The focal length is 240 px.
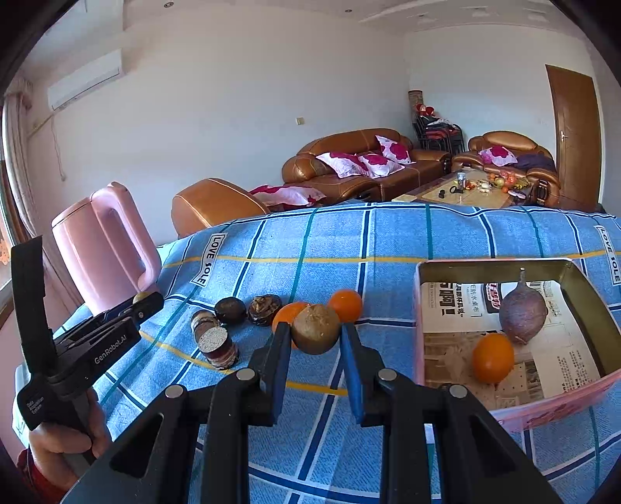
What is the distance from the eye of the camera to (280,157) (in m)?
2.35

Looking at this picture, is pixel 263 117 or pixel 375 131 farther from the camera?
pixel 375 131

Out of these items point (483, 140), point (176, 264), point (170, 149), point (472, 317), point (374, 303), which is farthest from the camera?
point (483, 140)

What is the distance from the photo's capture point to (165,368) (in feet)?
0.68

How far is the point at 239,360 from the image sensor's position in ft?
0.71

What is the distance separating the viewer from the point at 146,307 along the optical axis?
0.17 m

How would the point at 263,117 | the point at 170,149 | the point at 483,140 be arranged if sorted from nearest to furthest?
1. the point at 170,149
2. the point at 263,117
3. the point at 483,140

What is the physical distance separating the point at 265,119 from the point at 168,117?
1001 mm

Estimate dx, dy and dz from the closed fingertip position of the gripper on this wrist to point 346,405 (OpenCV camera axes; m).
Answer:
(0.023, 0.066, 0.024)

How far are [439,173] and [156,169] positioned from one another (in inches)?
122.68

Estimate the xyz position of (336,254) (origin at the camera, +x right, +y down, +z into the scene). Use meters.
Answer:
(0.028, -0.015, 0.290)

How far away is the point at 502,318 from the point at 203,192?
1.25 meters

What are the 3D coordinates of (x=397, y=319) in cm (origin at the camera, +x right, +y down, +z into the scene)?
(8.2, 5.1, 21.8)

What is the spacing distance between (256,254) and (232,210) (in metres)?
0.77

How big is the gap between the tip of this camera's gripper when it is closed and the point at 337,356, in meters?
0.08

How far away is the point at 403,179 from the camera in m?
2.11

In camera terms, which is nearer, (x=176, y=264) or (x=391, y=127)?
(x=176, y=264)

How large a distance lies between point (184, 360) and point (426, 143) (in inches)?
156.95

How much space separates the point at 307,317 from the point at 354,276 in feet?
0.53

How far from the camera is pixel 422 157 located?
2.71 metres

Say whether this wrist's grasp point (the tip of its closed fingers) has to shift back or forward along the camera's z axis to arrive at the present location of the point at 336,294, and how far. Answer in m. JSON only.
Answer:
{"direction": "forward", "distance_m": 0.095}

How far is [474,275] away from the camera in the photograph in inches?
7.94

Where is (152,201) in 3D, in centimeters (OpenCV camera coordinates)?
(-143.2, -58.2, 172.4)

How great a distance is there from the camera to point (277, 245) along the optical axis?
12.73 inches

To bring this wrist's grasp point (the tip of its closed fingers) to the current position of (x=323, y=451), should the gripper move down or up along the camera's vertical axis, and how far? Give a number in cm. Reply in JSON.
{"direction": "down", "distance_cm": 8.7}

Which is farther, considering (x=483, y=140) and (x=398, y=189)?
(x=483, y=140)

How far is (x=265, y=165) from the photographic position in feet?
7.49
